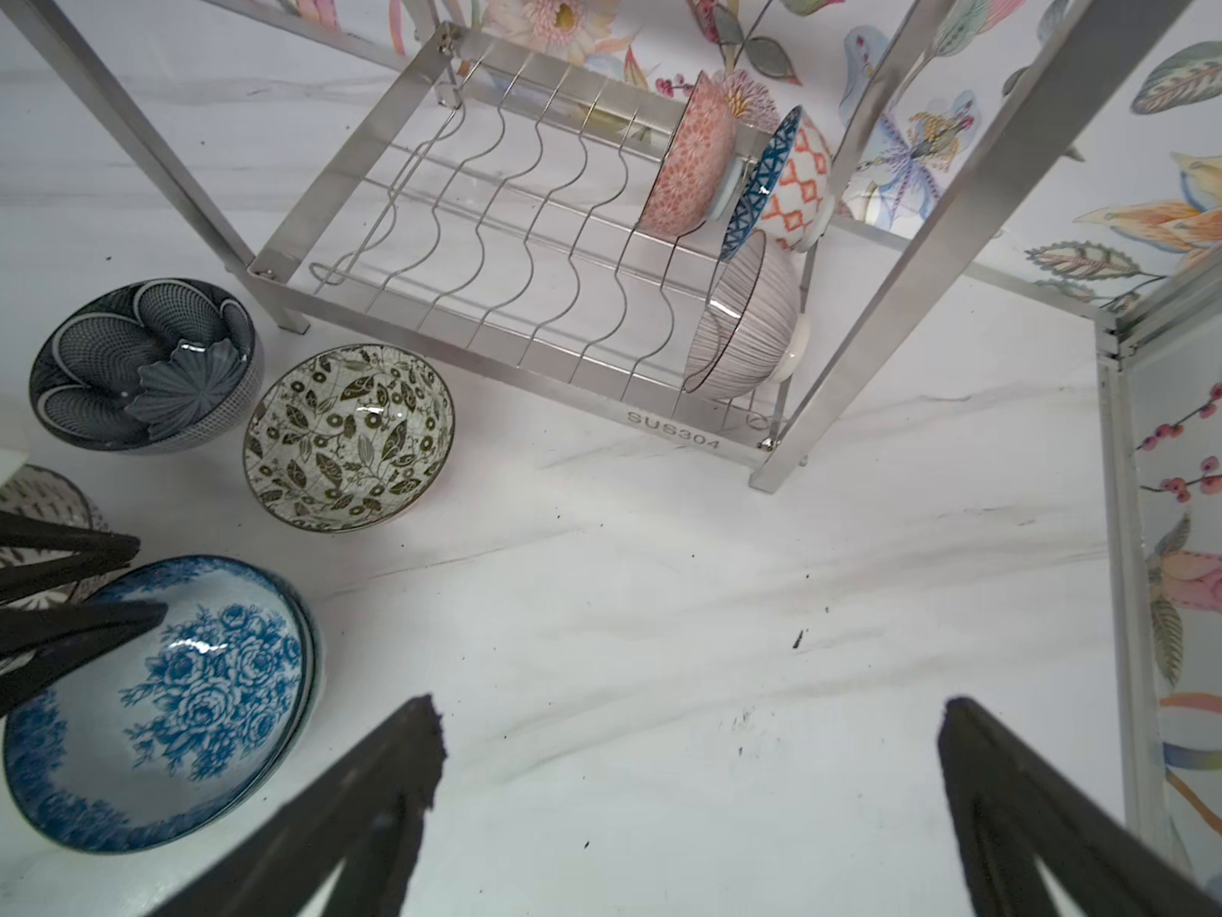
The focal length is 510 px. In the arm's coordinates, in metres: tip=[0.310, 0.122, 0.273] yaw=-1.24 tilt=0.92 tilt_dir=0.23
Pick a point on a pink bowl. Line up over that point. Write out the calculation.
Pink bowl: at (702, 147)
Where the gripper would land: (627, 703)
Gap right in the picture ≈ 0.032 m
Gap up in the picture ≈ 0.330 m
Picture right, in the arm's axes = (cos(yaw), sin(yaw)) = (cos(-1.24), sin(-1.24)) = (0.325, -0.946)
Picture up, in the arm's axes = (-sin(yaw), cos(yaw)) = (0.946, 0.325)
Move = gap right * picture right + gap up * picture up = 0.032 * (0.325, -0.946) + 0.330 * (0.946, 0.325) = (0.323, 0.077) m
New position = tip + move = (0.310, 0.122) + (0.323, 0.077) = (0.633, 0.199) m
Length of the move = sqrt(0.323^2 + 0.077^2) = 0.332 m
Already lined up (within 0.02 m)? 0.332 >= 0.02, so no
